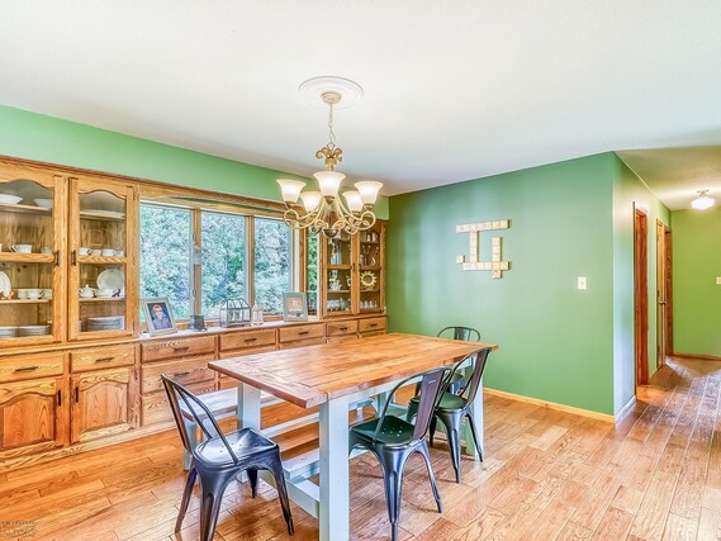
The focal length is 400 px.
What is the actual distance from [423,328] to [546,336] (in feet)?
4.92

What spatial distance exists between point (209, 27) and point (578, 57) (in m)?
1.78

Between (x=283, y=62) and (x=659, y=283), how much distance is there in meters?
5.74

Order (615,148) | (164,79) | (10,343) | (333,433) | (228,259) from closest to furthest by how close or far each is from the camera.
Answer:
(333,433)
(164,79)
(10,343)
(615,148)
(228,259)

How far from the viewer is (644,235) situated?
4.55 metres

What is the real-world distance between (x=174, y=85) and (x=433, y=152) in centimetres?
210

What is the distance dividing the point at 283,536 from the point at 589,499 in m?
1.71

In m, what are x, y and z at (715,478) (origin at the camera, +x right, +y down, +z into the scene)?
(2.22, 1.30, 2.47)

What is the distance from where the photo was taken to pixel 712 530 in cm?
198

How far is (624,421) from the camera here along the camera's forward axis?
3.44 metres

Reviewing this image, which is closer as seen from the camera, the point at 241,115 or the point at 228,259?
the point at 241,115

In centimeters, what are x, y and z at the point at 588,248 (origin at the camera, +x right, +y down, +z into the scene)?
(207, -20, 360)

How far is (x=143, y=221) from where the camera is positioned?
3.50 m

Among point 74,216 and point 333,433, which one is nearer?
point 333,433

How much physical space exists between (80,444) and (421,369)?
2.54 metres

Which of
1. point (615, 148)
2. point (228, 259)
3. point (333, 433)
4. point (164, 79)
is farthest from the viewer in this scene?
point (228, 259)

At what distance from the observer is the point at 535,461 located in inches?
107

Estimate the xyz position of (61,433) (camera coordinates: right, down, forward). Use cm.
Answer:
(-209, 114, 282)

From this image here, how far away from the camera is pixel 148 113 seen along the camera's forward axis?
8.94 feet

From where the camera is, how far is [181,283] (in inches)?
147

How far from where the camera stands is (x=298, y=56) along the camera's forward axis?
202 cm

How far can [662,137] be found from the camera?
3110 millimetres

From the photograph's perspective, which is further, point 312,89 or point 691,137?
point 691,137
